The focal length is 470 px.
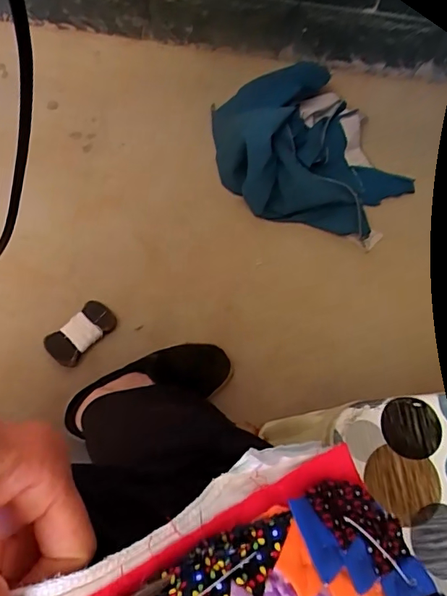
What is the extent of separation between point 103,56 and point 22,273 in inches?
16.42

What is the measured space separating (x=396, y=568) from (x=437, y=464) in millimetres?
214

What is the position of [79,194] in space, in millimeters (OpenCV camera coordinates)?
(-240, -172, 789)

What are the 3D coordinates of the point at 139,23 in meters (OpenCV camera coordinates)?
(-0.143, -0.469, 0.811)

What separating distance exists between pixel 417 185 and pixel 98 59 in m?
0.602

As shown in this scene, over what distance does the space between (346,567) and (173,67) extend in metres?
0.847

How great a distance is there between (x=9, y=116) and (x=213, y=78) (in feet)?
1.193

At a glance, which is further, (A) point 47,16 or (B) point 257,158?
(A) point 47,16

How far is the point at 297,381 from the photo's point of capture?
696 mm

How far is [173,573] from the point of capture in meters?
0.191

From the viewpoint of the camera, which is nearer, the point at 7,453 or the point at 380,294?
the point at 7,453

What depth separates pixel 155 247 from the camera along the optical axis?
2.463 ft

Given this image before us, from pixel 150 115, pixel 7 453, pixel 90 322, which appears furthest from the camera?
pixel 150 115

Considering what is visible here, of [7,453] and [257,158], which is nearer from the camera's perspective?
[7,453]

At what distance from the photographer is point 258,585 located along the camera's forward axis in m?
0.205

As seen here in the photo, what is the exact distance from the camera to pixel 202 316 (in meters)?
0.710

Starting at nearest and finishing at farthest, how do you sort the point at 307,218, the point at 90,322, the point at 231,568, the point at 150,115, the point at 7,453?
the point at 7,453
the point at 231,568
the point at 90,322
the point at 307,218
the point at 150,115

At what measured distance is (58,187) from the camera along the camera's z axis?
2.570 feet

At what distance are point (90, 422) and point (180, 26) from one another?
2.160 feet

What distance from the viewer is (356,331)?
70.9 centimetres

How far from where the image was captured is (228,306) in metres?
0.715

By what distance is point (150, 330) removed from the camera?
708 mm

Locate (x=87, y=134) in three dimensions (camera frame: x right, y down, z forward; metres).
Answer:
(-0.230, -0.276, 0.800)
